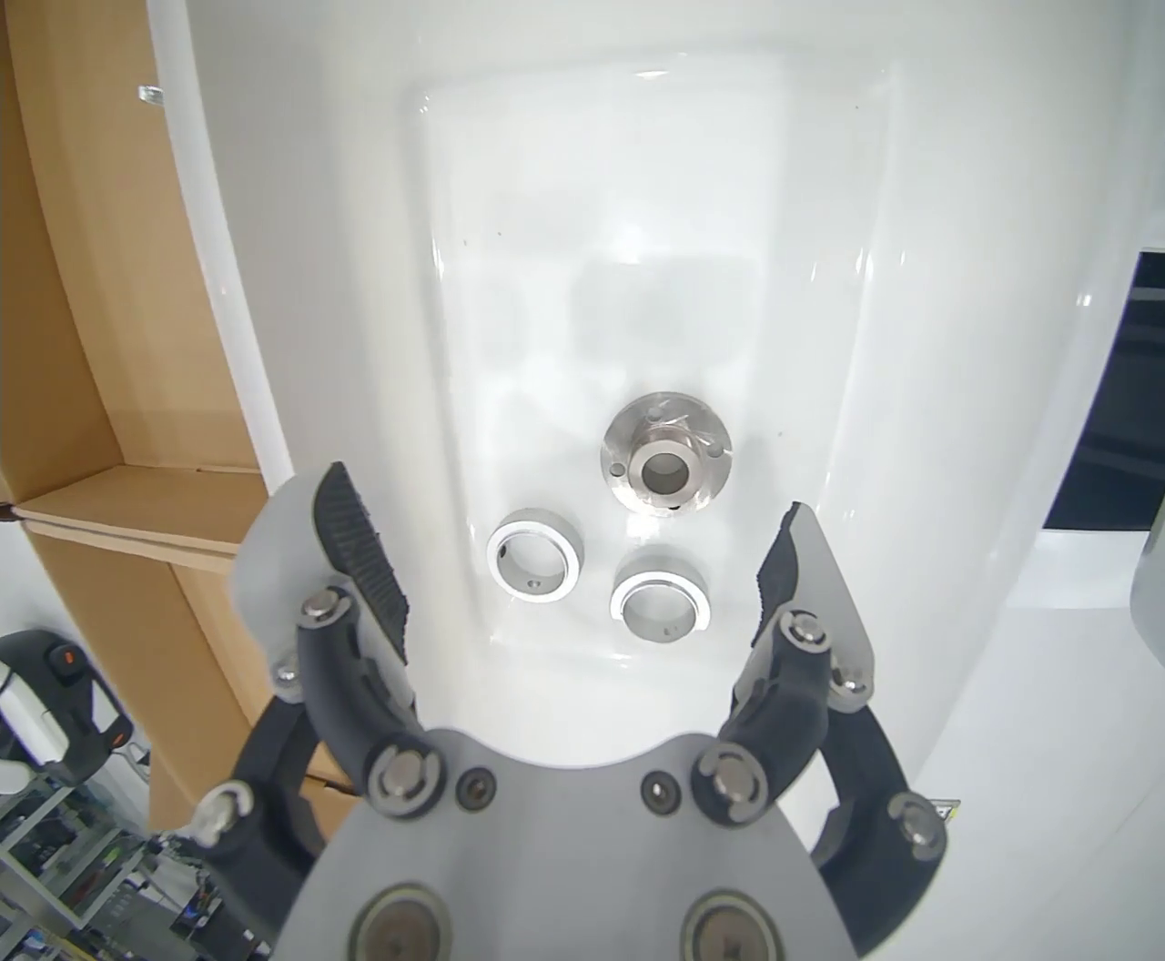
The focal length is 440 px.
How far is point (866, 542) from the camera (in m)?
0.193
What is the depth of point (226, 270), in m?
0.103
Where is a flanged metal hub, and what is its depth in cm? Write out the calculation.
Location: (666, 463)
Edges: (601, 454), (731, 454)
Apparent size = 731 - 601 = 130 px
Real size ≈ 5.5 cm
Depth = focal length × real size / apparent size = 440 × 5.5 / 130 = 18.6 cm
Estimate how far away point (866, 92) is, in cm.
13.2
